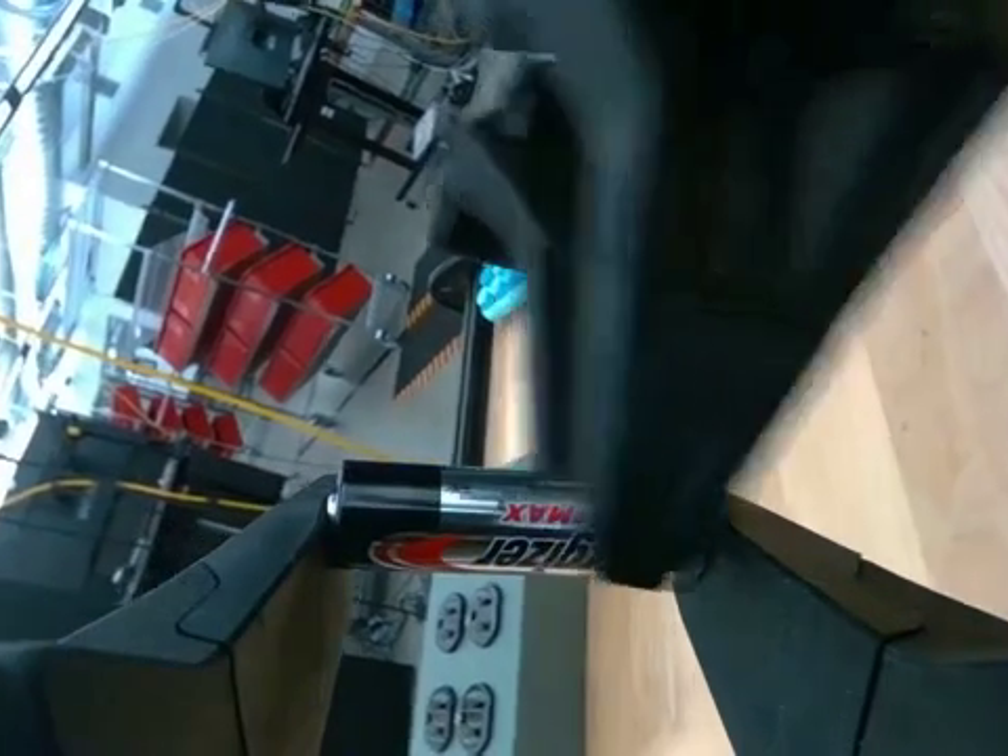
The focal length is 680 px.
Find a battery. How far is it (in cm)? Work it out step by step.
Pixel: (429, 517)
Opposite edges: (328, 512), (588, 527)
Apparent size = sqrt((588 - 328)^2 + (527 - 512)^2) = 260 px
Physical size ≈ 3.3 cm
Distance from the camera = focal length * physical size / apparent size = 680 * 3.3 / 260 = 8.6 cm
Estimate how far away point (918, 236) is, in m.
0.249
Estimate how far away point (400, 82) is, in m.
4.895
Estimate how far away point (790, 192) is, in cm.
7.3
